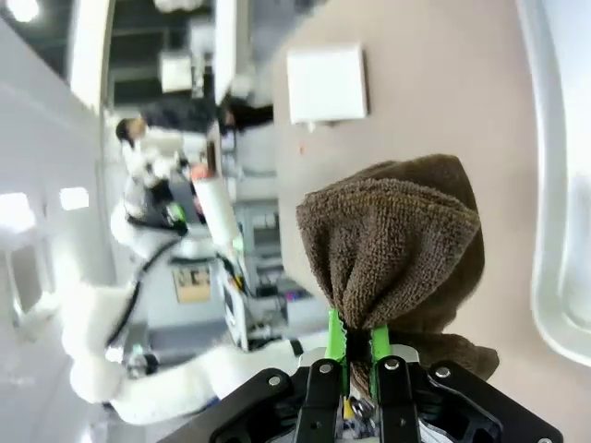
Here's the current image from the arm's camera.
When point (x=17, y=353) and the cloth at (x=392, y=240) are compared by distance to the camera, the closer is the cloth at (x=392, y=240).
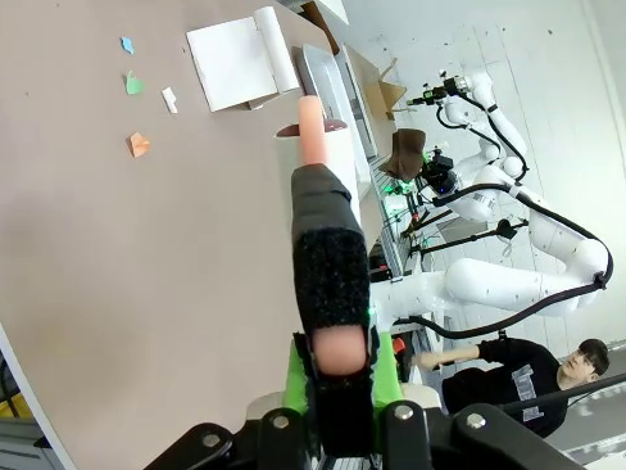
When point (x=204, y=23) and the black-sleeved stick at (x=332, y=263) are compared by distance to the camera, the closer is the black-sleeved stick at (x=332, y=263).
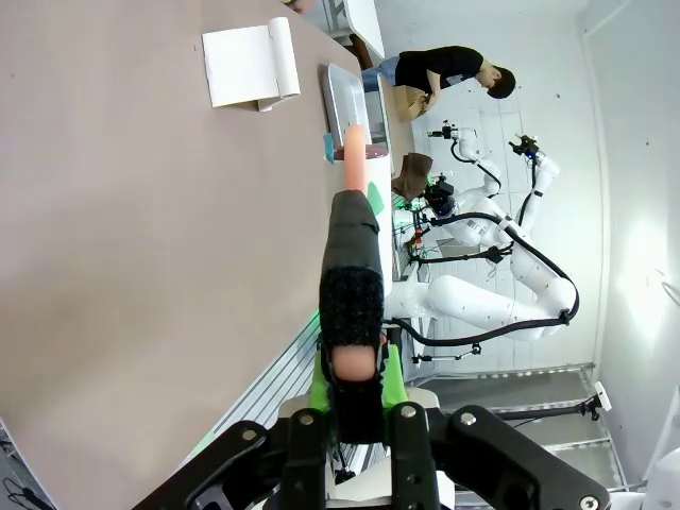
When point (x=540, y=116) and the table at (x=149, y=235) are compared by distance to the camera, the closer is the table at (x=149, y=235).
